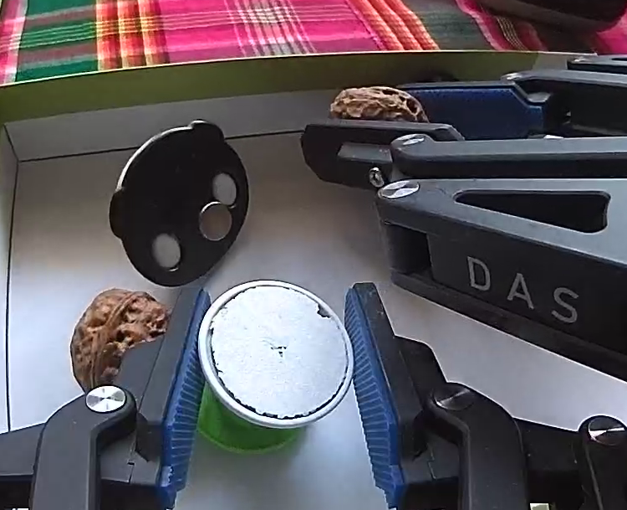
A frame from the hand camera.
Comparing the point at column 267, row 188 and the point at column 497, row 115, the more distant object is the point at column 267, row 188.
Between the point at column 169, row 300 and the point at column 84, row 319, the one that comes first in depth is the point at column 84, row 319.
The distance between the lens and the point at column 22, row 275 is 14 centimetres.
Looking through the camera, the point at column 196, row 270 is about 14 centimetres away.
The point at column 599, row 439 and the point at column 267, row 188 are 13 centimetres apart.
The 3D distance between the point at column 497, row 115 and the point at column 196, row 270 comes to 10 centimetres.
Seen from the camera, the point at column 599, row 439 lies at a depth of 7 centimetres.
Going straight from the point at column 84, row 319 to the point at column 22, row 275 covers 4 centimetres.
